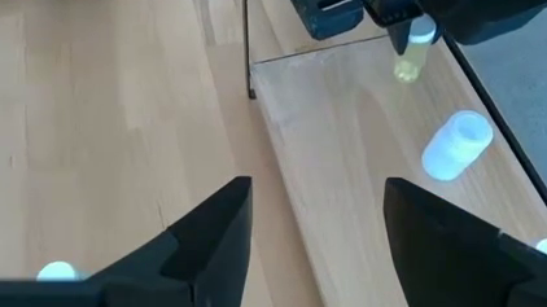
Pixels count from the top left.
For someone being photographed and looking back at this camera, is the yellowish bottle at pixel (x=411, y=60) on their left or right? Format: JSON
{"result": "left"}

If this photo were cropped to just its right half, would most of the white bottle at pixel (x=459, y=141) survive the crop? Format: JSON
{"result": "yes"}

